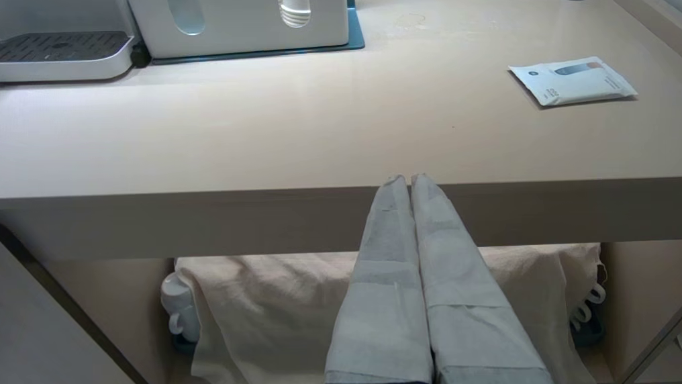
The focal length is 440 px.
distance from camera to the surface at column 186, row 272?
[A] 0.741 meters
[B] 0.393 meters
[A]
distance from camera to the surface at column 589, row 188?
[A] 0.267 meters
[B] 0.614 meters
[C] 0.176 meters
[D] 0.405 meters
[D]
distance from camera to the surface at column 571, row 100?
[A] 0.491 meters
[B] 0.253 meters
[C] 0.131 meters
[A]
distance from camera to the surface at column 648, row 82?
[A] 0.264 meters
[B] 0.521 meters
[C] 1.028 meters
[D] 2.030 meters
[B]
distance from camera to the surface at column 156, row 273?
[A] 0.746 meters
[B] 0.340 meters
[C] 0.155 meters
[A]
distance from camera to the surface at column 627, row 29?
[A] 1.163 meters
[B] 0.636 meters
[B]
